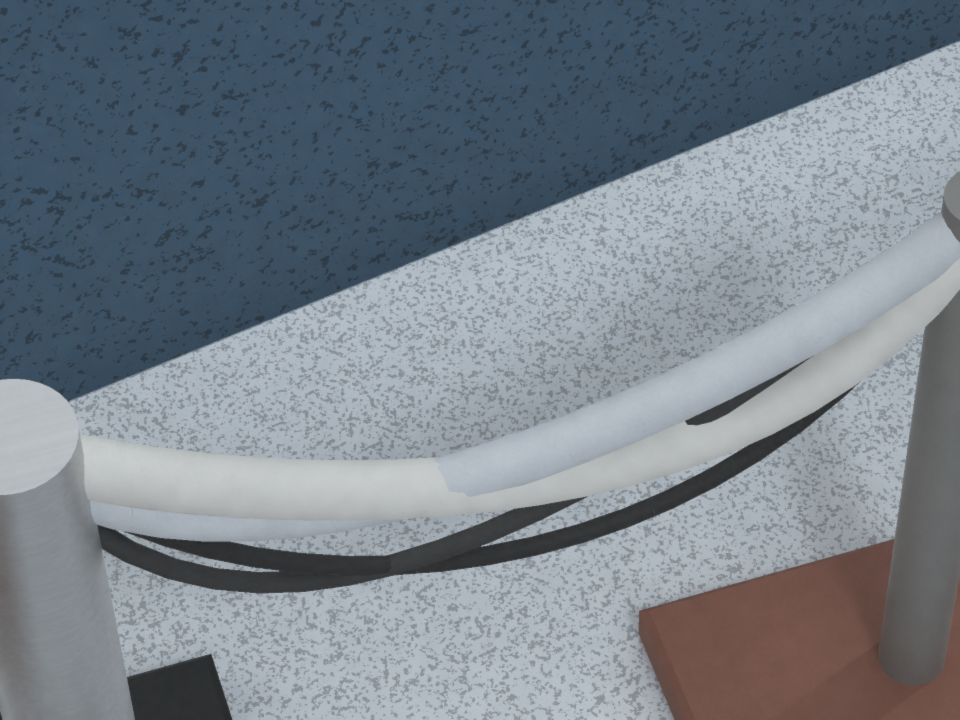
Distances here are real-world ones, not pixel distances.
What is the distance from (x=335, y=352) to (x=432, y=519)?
65mm

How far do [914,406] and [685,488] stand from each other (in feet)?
0.189

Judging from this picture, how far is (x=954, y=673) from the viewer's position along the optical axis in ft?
2.786

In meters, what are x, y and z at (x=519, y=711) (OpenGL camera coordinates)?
(0.010, -0.092, -0.862)

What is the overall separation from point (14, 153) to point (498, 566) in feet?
0.928

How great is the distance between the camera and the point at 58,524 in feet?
2.204

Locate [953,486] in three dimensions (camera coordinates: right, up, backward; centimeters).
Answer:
(11.2, -3.0, -77.8)

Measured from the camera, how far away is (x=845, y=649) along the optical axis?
0.854 metres

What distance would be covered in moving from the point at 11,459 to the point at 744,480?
0.969ft

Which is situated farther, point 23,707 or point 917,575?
point 917,575

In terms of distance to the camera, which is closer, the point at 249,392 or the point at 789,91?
the point at 249,392

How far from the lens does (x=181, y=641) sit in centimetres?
87.7

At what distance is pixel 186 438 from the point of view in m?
0.918

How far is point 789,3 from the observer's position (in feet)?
4.032

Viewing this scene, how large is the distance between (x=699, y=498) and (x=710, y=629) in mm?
54

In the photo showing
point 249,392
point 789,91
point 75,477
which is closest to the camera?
point 75,477

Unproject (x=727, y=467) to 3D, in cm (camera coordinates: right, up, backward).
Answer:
(5.7, -2.5, -75.6)

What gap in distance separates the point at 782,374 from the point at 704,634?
0.144 meters

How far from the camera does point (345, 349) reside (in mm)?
937

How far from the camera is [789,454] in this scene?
911mm

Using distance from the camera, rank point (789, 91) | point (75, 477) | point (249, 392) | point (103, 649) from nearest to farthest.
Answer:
point (75, 477), point (103, 649), point (249, 392), point (789, 91)

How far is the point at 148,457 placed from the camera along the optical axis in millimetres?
686

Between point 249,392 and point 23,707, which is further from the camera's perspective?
point 249,392
